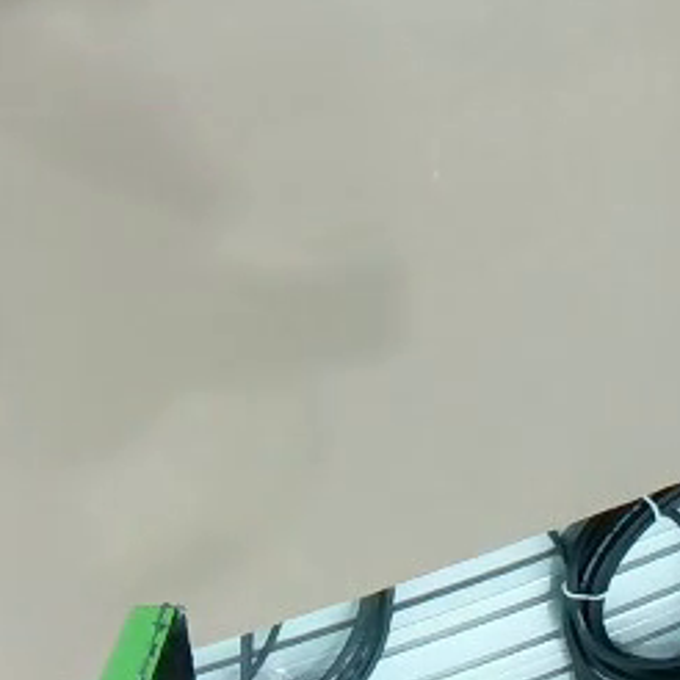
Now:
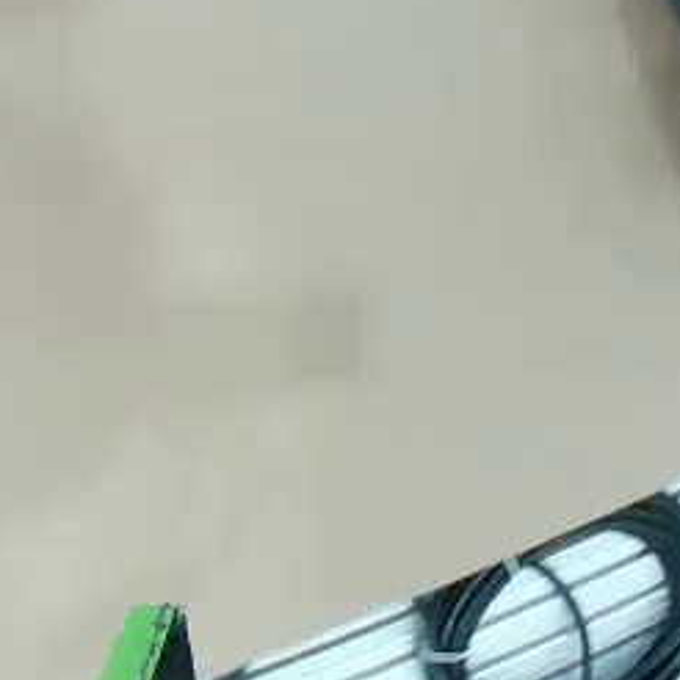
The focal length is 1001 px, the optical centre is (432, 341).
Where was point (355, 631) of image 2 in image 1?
[494, 570]
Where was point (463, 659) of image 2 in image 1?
[600, 600]
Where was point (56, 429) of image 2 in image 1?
[289, 329]
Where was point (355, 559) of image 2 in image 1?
[551, 472]
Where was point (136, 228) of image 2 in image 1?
[385, 140]
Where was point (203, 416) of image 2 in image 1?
[429, 323]
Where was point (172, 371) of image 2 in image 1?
[405, 279]
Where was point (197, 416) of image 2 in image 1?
[424, 323]
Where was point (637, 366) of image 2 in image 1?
out of view
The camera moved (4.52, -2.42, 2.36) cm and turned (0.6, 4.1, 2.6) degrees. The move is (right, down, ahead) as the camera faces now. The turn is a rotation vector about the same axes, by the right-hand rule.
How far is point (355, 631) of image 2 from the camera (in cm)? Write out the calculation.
In image 1: (494, 570)
Lens distortion: too large to triangulate
Estimated depth ≈ 51.6 cm
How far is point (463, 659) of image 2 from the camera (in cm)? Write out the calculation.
In image 1: (600, 600)
Lens distortion: too large to triangulate
Estimated depth ≈ 52.4 cm
